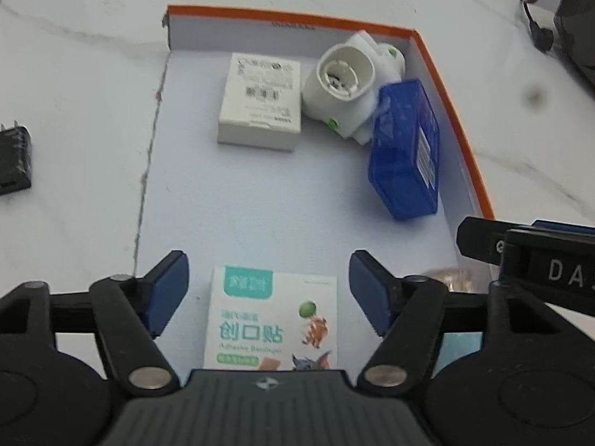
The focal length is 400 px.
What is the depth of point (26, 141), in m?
0.251
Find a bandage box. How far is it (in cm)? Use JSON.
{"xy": [271, 321], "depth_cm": 19.2}
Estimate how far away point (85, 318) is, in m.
0.088
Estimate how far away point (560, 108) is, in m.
0.394
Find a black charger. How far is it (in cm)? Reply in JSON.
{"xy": [10, 161], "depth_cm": 23.4}
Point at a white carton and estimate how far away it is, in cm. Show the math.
Position in the image: (261, 99)
Edges: (222, 97), (300, 107)
Size in the image = √((300 - 222)² + (107 - 97)²) = 79 px
Actual size ≈ 5.6 cm
Distance from the camera = focal length × actual size / size in the image = 400 × 5.6 / 79 = 28.4 cm
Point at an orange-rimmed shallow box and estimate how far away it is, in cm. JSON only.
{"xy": [442, 102], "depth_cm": 29.3}
